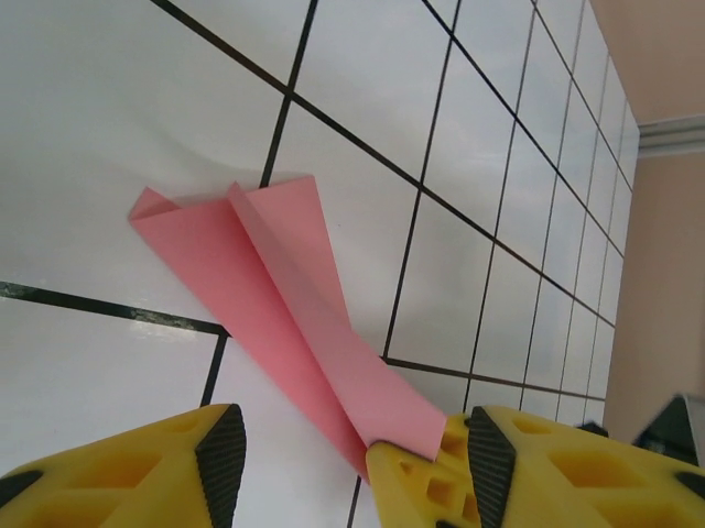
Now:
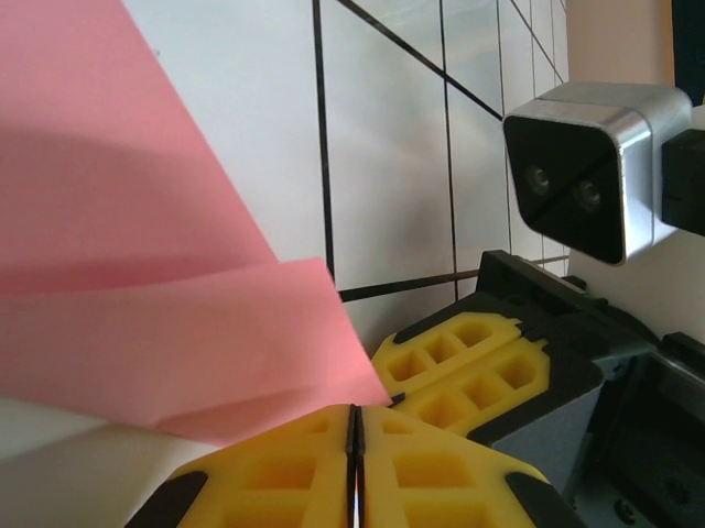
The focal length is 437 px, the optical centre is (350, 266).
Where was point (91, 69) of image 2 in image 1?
[314, 231]
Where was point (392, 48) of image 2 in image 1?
[459, 222]
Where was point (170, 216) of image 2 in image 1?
[323, 296]
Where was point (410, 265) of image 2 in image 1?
[437, 357]
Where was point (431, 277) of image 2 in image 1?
[450, 370]
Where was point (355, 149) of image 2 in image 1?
[419, 279]
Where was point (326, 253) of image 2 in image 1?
[387, 334]
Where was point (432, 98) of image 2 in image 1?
[480, 253]
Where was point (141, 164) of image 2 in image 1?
[319, 272]
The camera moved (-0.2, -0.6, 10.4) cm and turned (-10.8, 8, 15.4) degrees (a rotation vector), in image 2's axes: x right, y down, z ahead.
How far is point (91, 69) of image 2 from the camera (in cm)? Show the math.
In image 1: (314, 231)
Lens distortion: small
Corrected for the turn = (314, 231) rotated by (10.8, -8, -15.4) degrees = (230, 165)
Parallax in x = 230 − 91 = 139 px
Pixels from centre = 230 − 350 = -120 px
Depth = (focal length × move right − pixels from centre × move ahead) ÷ parallax = (437 × (-0.2) − (-120) × 10.4) ÷ 139 = (-87.4 − (-1248)) ÷ 139 = 1160.6 ÷ 139 = 8.3 cm
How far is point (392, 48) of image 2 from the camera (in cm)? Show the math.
In image 1: (459, 222)
Lens distortion: small
Corrected for the turn = (459, 222) rotated by (10.8, -8, -15.4) degrees = (373, 119)
Parallax in y = 119 − 48 = 71 px
Pixels from centre = 119 − 266 = -147 px
Depth = (focal length × move down − pixels from centre × move ahead) ÷ parallax = (437 × (-0.6) − (-147) × 10.4) ÷ 71 = (-262.2 − (-1528.8)) ÷ 71 = 1266.6 ÷ 71 = 17.8 cm
